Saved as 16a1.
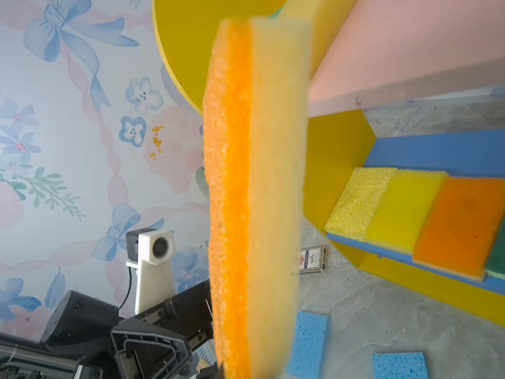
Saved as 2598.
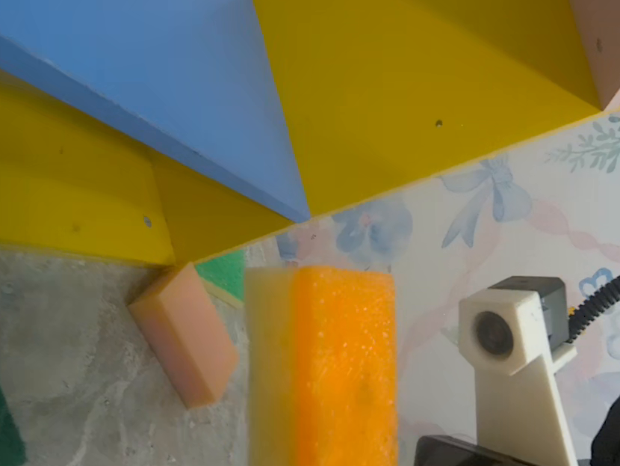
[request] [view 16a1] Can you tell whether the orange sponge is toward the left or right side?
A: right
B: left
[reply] A
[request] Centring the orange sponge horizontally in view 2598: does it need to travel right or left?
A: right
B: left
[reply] A
